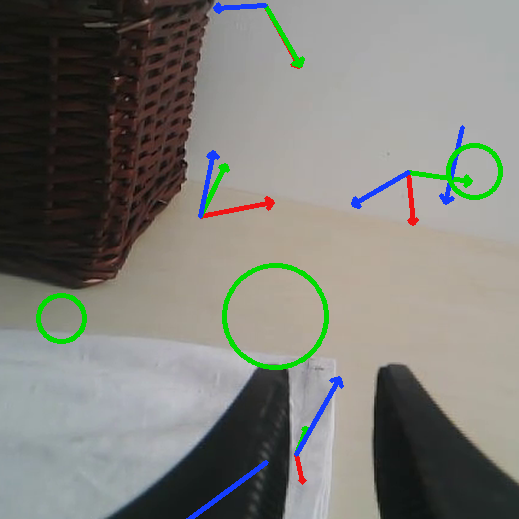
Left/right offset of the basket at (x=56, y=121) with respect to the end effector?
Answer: 7.0 in to the left
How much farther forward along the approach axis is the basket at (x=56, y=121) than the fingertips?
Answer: 12.0 in
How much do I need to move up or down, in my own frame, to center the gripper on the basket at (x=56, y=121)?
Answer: 0.3 in up
